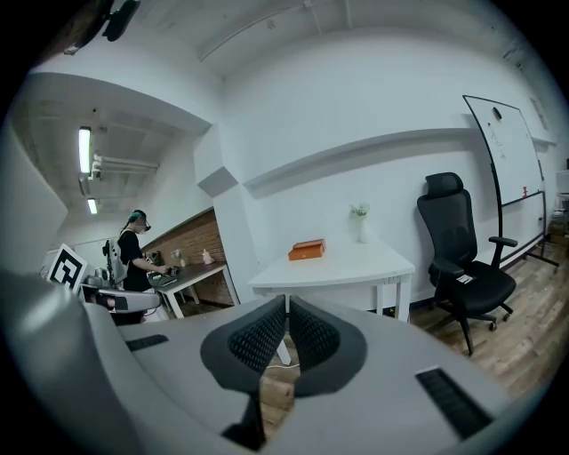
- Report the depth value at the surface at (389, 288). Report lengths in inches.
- 36.9 in
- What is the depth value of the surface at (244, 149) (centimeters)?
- 116.3 cm
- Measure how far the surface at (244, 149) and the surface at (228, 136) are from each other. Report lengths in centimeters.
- 25.2 cm
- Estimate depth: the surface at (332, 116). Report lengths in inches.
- 33.5 in
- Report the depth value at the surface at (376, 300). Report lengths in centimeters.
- 102.4 cm
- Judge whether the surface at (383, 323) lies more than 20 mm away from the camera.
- yep
